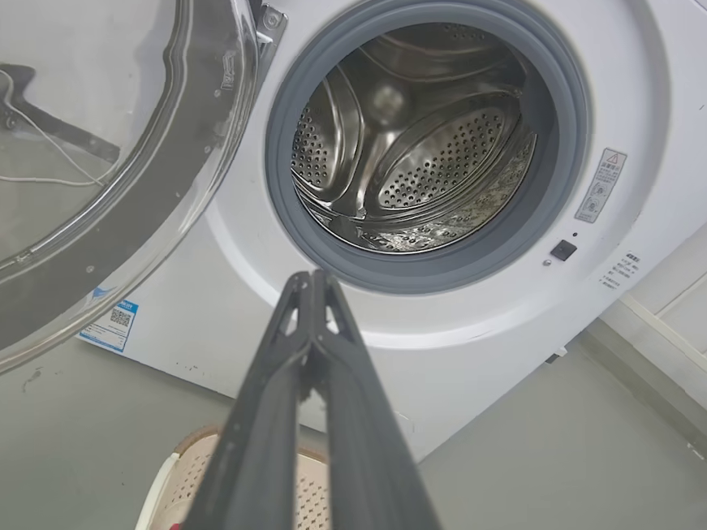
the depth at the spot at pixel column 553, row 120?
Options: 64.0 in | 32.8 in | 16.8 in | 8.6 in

16.8 in

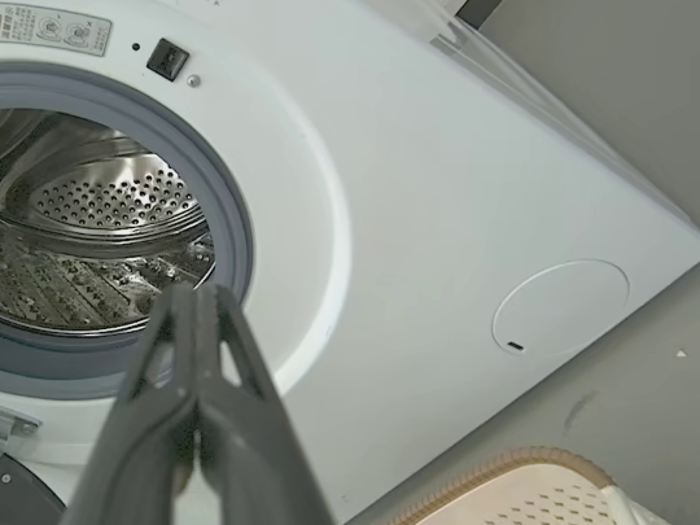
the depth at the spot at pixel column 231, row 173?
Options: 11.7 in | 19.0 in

19.0 in

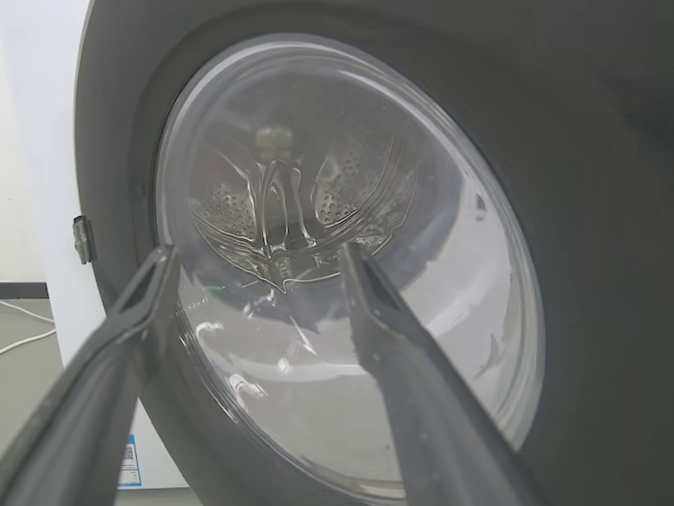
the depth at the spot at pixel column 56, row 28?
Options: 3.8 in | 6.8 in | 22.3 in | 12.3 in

12.3 in

